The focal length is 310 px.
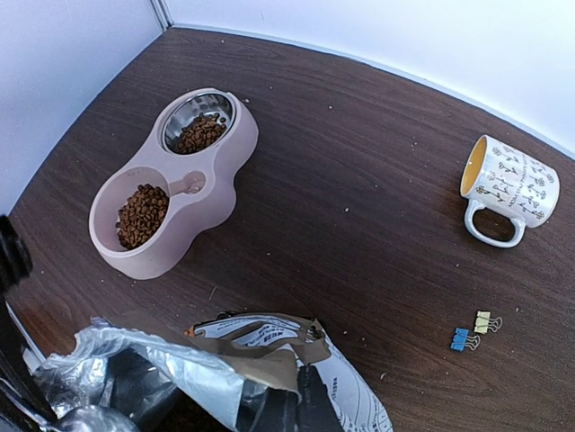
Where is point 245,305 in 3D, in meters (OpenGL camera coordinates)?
(-0.054, -0.107, -0.344)

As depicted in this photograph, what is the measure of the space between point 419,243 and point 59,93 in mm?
740

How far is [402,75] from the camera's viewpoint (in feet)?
1.590

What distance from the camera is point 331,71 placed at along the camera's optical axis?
0.497 metres

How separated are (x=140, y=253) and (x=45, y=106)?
0.467 metres

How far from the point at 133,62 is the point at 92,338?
2.298 ft

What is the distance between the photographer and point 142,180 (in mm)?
397

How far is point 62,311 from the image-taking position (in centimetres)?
35.2

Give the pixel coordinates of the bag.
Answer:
(193,373)

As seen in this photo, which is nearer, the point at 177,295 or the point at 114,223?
the point at 177,295

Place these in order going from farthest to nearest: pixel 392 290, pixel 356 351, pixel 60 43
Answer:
pixel 60 43 > pixel 392 290 > pixel 356 351

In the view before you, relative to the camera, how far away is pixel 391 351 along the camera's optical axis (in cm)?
30.6

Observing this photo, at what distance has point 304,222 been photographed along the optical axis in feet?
1.251

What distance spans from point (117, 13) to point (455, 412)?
958 millimetres

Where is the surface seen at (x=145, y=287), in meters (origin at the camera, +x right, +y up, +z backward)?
(-0.193, -0.096, -0.361)

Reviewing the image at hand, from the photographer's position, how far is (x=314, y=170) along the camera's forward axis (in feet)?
1.351

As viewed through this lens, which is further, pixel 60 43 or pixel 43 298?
pixel 60 43

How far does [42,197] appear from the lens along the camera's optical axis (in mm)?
447
